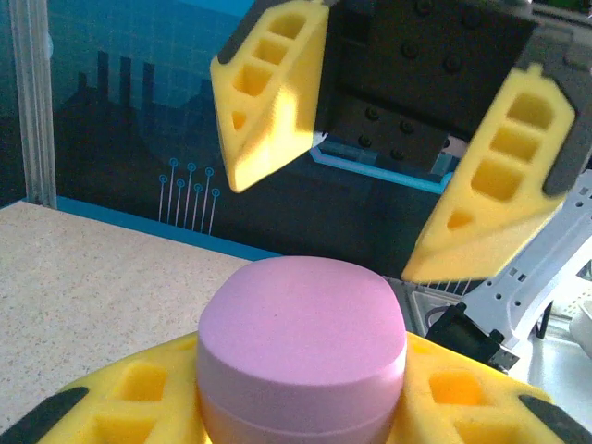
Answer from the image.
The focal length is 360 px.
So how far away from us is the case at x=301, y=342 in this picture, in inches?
Approximately 2.3in

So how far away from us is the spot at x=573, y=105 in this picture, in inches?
Approximately 3.6in

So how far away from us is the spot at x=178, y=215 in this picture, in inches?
Approximately 29.2in

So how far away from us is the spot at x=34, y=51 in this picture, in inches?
Approximately 24.7in

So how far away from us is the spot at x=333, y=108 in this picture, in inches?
Approximately 6.3in

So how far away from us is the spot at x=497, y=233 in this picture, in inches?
Approximately 3.3in

